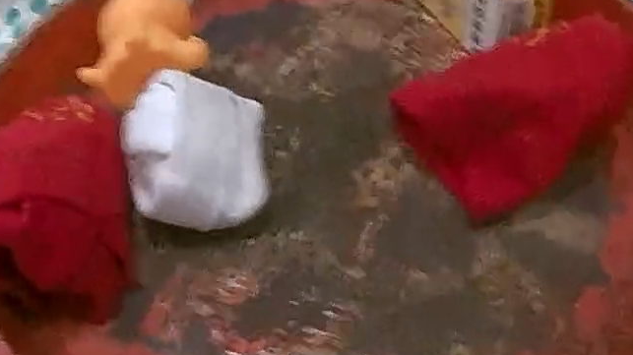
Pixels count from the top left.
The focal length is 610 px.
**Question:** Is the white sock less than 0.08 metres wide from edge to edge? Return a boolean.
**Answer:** true

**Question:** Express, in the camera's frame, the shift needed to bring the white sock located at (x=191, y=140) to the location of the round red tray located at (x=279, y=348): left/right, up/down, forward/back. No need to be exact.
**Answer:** right 0.03 metres, down 0.07 metres, back 0.01 metres

